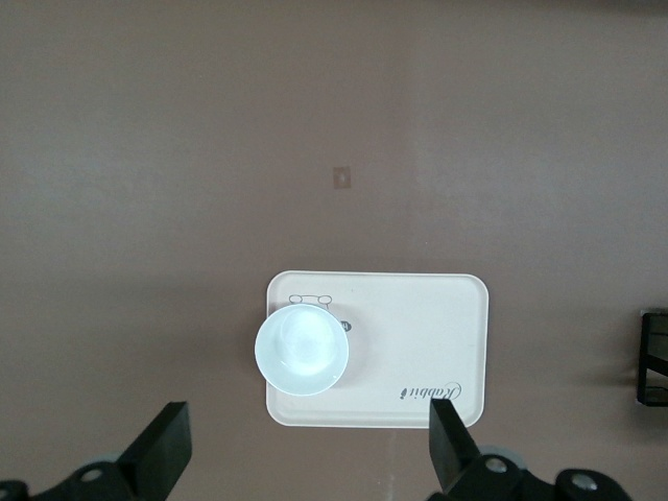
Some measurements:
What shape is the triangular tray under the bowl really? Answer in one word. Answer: Rectangular
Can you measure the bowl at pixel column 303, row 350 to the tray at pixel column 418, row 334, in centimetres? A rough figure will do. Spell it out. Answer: Sixteen centimetres.
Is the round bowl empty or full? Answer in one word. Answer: Empty
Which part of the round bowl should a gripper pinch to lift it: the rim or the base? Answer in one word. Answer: Rim
